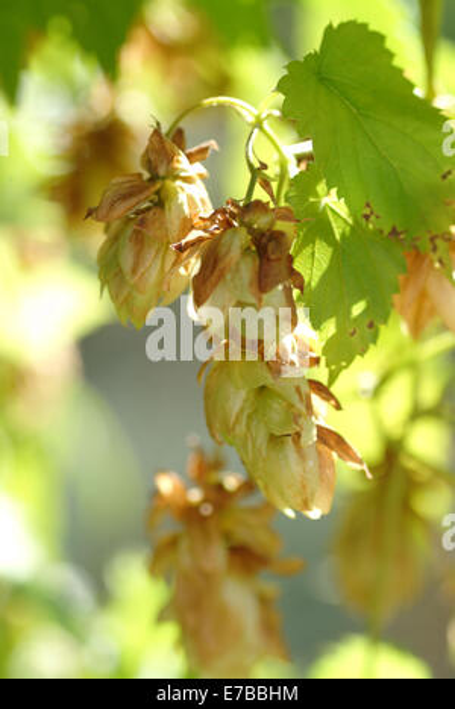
From where this photo was taken, how far away is the green hop cone @ (152, 228) in centimeters? Its depth is about 27.8 centimeters.
How far is the hanging cluster of hops @ (223, 290) from me, looking through this camera in centimeters? 26.4 centimeters, roughly.
I need to know: is pixel (342, 268) over 15 centimeters from the camera? Return a boolean. True
distance from camera to the green leaf @ (342, 270) in centimeters? The green leaf @ (342, 270) sits about 27.5 centimeters away.
How far is the green hop cone @ (152, 228) to the green leaf @ (342, 270) in centimeters? Around 3.4 centimeters, point to point.
